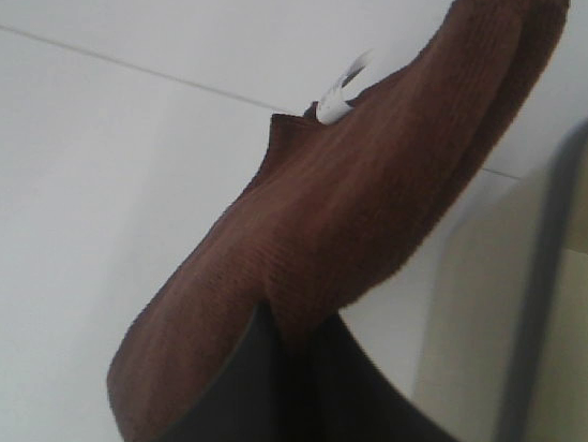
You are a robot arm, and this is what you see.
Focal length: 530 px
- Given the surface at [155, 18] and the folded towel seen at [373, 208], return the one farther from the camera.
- the surface at [155, 18]
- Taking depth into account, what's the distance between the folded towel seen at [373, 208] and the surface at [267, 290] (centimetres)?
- 3.0 centimetres
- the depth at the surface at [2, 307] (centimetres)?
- 40.8 centimetres
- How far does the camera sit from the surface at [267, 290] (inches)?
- 4.5 inches
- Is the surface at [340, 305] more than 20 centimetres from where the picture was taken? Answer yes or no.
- no
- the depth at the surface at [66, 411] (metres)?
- 0.396 metres
